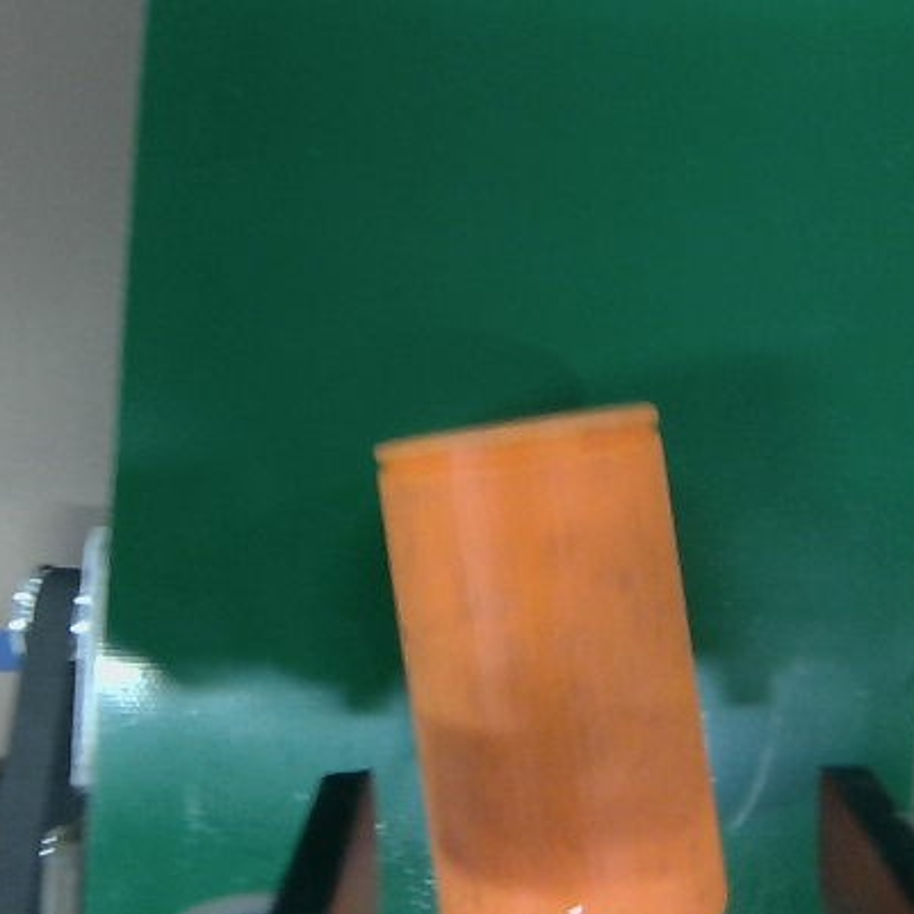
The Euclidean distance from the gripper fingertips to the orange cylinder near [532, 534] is 1.8 inches.
